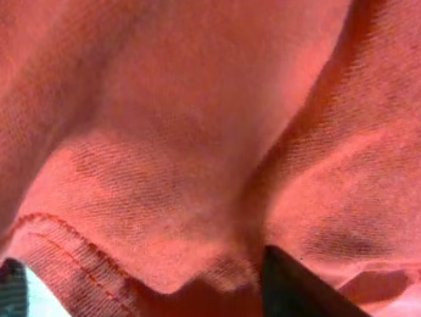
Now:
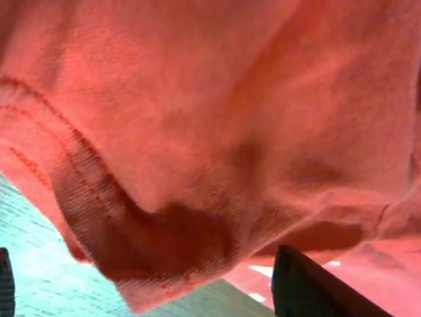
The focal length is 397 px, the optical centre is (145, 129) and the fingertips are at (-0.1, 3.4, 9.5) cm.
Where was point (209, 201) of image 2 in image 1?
[239, 281]
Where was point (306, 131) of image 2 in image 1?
[328, 207]
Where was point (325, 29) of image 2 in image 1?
[335, 124]
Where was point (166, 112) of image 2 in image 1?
[182, 219]
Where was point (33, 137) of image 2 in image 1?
[49, 257]
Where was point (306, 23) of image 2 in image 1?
[314, 119]
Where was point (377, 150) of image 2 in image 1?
[406, 223]
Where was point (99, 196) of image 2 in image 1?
[123, 304]
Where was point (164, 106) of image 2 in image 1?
[180, 214]
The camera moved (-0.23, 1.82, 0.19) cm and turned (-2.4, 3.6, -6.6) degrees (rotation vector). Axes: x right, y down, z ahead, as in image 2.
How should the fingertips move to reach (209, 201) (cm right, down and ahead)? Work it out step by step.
Same point in image 1: (239, 281)
Lens distortion: small
Without the rotation = (239, 281) rotated by (2.4, -3.6, 6.6) degrees = (195, 269)
Disparity in y = 269 - 201 = 68 px
Pixels from centre = 269 - 129 = 140 px
Depth = (focal length * move down - pixels from centre * move ahead) / disparity = (397 * 1.82 - 140 * 0.19) / 68 = (722.54 - 26.6) / 68 = 695.94 / 68 = 10.2 cm
Right of the camera = (x - centre x) * depth / focal length = (209 - 145) * 10.2 / 397 = 1.6 cm
Down from the camera = (y - centre y) * depth / focal length = (201 - 129) * 10.2 / 397 = 1.8 cm
From the fingertips = (right, down, depth) - fingertips = (1.6, 1.8, 10.2) - (-0.1, 3.4, 9.5) = (1.7, -1.6, 0.7) cm
Would closing now pinch that exact spot? maybe
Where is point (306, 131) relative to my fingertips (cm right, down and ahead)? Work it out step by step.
Same point in image 1: (328, 207)
Lens distortion: small
Without the rotation = (328, 207) rotated by (2.4, -3.6, 6.6) degrees = (288, 206)
Disparity in y = 206 - 131 = 75 px
Pixels from centre = 206 - 129 = 77 px
Depth = (focal length * move down - pixels from centre * move ahead) / disparity = (397 * 1.82 - 77 * 0.19) / 75 = (722.54 - 14.63) / 75 = 707.91 / 75 = 9.4 cm
Right of the camera = (x - centre x) * depth / focal length = (306 - 145) * 9.4 / 397 = 3.8 cm
Down from the camera = (y - centre y) * depth / focal length = (131 - 129) * 9.4 / 397 = 0.0 cm
From the fingertips = (right, down, depth) - fingertips = (3.8, 0.0, 9.4) - (-0.1, 3.4, 9.5) = (3.9, -3.4, -0.1) cm
Would closing now pinch that exact spot? no
